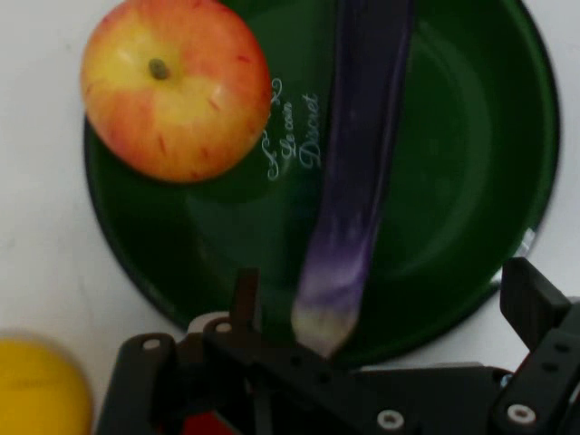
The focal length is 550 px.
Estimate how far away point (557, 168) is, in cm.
22.7
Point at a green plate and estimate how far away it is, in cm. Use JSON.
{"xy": [474, 167], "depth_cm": 24.9}
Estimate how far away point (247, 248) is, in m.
0.26
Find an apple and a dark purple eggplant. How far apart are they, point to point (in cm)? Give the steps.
Apple: at (176, 85), depth ≈ 22.1 cm
Dark purple eggplant: at (373, 27), depth ≈ 22.6 cm
Offset across the image ≈ 8.4 cm
Depth offset = 22.6 - 22.1 = 0.5 cm
Distance = √(offset across the image² + depth offset²) = √(8.4² + 0.5²) = 8.4 cm
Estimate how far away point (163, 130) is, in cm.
22.3
